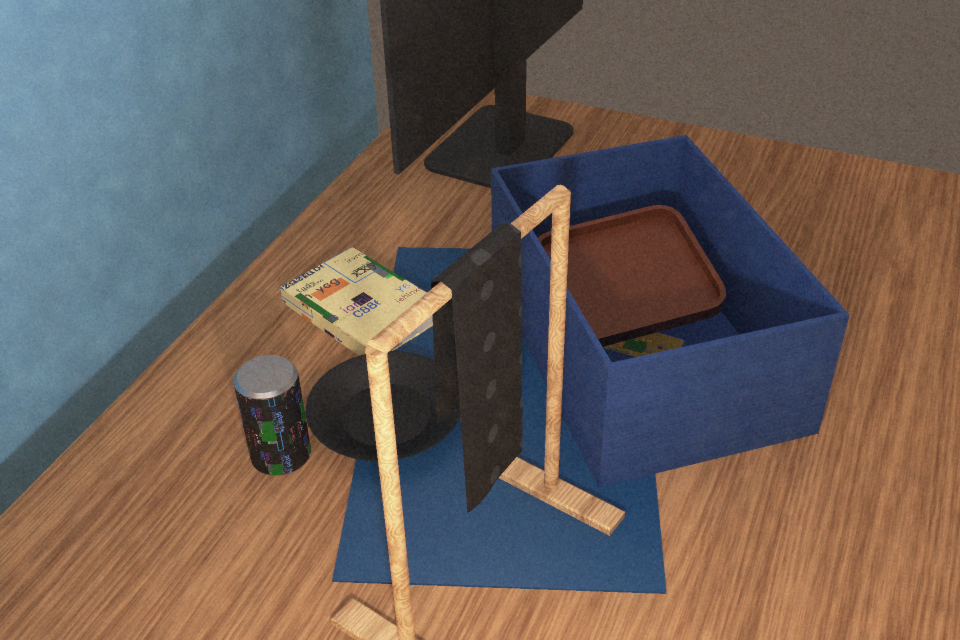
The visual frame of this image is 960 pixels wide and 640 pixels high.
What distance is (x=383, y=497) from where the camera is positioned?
820 millimetres

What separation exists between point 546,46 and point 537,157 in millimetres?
2417

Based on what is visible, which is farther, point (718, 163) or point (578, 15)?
point (578, 15)

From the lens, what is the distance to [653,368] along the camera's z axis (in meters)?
1.03

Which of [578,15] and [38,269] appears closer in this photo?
[38,269]

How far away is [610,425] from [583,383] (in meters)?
0.06

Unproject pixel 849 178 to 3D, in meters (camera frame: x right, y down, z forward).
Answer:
(0.551, -0.211, 1.581)

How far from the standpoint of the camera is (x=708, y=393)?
42.37 inches

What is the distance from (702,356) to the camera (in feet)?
3.41

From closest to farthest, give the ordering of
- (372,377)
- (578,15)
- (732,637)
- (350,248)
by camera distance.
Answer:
1. (372,377)
2. (732,637)
3. (350,248)
4. (578,15)

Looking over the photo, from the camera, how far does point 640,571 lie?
103.4 cm

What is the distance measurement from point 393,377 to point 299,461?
0.16 m

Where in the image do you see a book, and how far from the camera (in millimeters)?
[353,299], 1332 millimeters

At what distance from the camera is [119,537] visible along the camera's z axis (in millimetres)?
1082

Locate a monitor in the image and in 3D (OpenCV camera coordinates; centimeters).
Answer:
[461,71], at (-2.6, -34.3, 146.3)

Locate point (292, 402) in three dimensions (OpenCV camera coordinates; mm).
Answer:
(-193, 85, 1089)

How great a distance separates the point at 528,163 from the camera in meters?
1.30

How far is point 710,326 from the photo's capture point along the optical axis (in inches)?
51.72

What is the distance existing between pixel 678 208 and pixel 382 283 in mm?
402
